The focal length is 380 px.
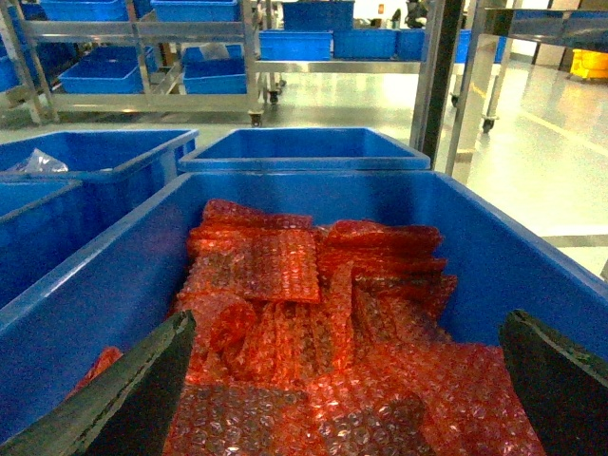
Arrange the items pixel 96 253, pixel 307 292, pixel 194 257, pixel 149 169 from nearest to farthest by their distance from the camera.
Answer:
pixel 96 253
pixel 307 292
pixel 194 257
pixel 149 169

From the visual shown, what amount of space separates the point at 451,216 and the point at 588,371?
0.39m

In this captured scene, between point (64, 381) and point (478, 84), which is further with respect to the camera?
point (478, 84)

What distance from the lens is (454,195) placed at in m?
0.45

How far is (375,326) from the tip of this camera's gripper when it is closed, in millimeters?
268

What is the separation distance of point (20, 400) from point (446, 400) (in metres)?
0.24

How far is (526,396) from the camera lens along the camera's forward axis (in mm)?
91

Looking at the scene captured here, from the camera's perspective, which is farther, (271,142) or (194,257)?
(271,142)

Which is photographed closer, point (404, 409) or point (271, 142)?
point (404, 409)

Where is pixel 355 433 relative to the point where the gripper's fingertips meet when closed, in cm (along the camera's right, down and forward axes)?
(1.7, 9.3, 11.9)

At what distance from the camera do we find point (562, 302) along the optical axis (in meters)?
0.25

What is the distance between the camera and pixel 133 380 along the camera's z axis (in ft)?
0.23

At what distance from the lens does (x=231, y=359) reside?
0.28m

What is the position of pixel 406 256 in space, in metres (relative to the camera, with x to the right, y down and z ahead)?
(0.110, 0.024, 0.440)

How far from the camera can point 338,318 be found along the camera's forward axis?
1.083 feet

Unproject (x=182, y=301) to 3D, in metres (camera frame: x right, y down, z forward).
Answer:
(-0.124, 0.064, 0.367)

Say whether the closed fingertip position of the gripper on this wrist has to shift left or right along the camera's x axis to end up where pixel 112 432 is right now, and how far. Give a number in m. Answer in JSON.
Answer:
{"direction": "left", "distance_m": 0.043}

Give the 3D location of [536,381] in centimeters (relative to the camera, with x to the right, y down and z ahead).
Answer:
(5.2, 3.4, 8.8)

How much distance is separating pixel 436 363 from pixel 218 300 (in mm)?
184

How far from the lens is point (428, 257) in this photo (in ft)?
1.46

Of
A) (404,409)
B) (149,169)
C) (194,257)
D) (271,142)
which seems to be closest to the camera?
(404,409)

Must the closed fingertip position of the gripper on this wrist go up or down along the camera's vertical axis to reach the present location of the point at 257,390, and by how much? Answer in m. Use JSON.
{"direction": "down", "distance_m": 0.078}

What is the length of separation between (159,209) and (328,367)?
23.1 cm

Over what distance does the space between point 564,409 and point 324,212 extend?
0.46 meters

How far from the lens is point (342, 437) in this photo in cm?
21.8

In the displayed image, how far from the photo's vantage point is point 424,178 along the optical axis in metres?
0.52
